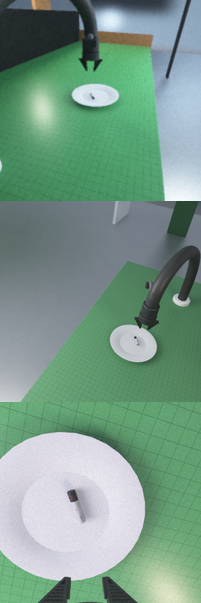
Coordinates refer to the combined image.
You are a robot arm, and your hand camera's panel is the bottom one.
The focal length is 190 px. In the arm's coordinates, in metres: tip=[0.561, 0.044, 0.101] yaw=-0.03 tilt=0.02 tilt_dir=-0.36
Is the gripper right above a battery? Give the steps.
Battery: at (76, 506)
Going straight down, the gripper lands at: (83, 521)
Gap right in the image ≈ -0.009 m
Gap up in the image ≈ 0.025 m
Image right, in the arm's axes = (cos(yaw), sin(yaw)) = (cos(-0.03), sin(-0.03)) = (1.000, -0.030)
Image up, in the arm's axes = (-sin(yaw), cos(yaw)) = (0.030, 1.000)
Move = gap right * image right + gap up * image up = -0.009 * (1.000, -0.030) + 0.025 * (0.030, 1.000) = (-0.008, 0.025) m
Goal = tip + move = (0.561, 0.044) + (-0.008, 0.025) = (0.553, 0.069) m
Length of the move = sqrt((-0.008)^2 + 0.025^2) = 0.026 m
Lined up (within 0.02 m)? 0.026 >= 0.02, so no
